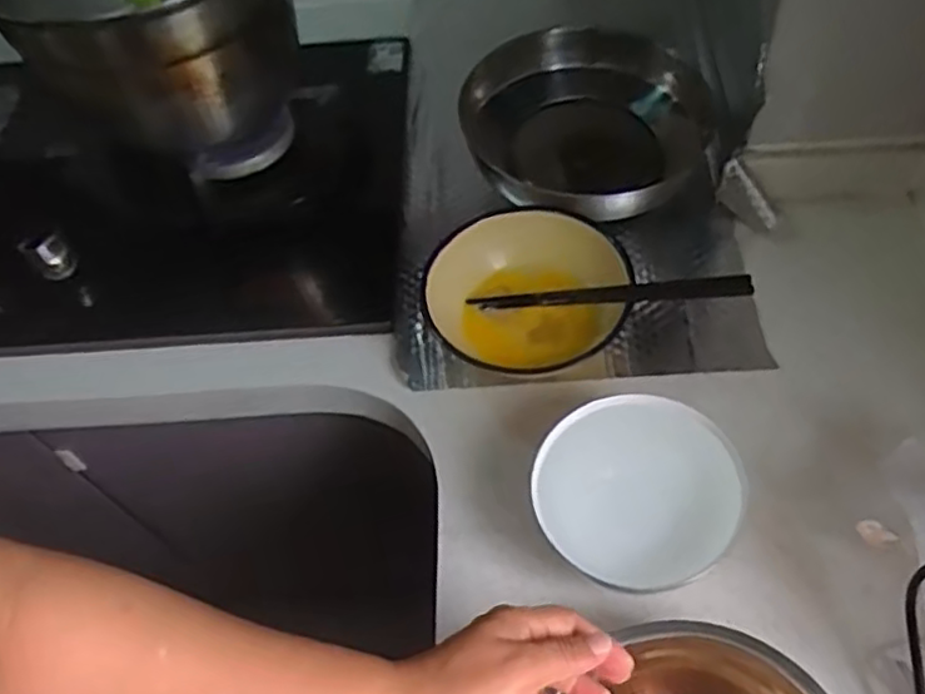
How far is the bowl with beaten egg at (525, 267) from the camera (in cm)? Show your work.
Opposite edges: (423, 279), (635, 279)
Real size: about 18.7 cm
Apparent size = 635 - 423 = 212 px
Focal length: about 770 px
Distance from the camera = focal length * real size / apparent size = 770 * 18.7 / 212 = 67.9 cm
